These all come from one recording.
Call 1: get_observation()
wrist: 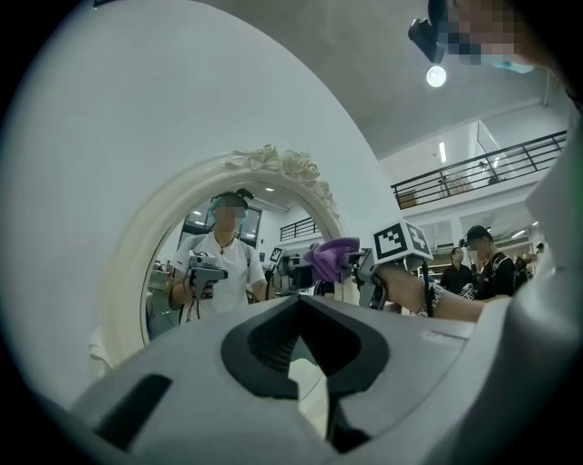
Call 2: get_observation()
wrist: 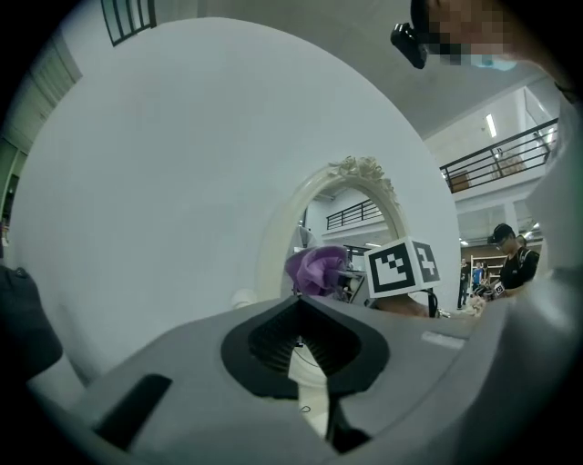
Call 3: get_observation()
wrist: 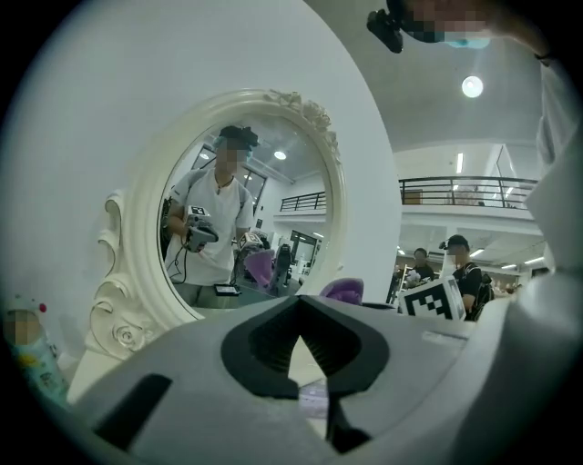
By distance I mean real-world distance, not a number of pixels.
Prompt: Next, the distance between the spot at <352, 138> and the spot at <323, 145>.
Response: 26.3 cm.

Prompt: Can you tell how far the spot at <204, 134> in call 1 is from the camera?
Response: 19.3 cm.

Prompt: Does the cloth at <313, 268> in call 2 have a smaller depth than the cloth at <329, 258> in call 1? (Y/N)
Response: Y.

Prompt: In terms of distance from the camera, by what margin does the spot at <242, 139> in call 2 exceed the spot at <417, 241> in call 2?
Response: 14.3 cm.

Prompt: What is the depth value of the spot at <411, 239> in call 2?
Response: 13.4 cm.

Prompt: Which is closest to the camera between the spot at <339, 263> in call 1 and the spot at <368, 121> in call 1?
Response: The spot at <339, 263> in call 1.

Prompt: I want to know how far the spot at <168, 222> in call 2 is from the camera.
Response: 21.0 cm.

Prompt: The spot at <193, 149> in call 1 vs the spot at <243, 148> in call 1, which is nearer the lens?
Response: The spot at <193, 149> in call 1.

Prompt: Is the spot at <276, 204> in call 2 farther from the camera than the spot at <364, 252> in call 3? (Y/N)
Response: N.

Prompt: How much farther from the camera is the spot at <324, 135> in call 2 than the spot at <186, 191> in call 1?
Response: 19.8 cm.

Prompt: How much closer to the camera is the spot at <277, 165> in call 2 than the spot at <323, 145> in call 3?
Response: 8.7 cm.

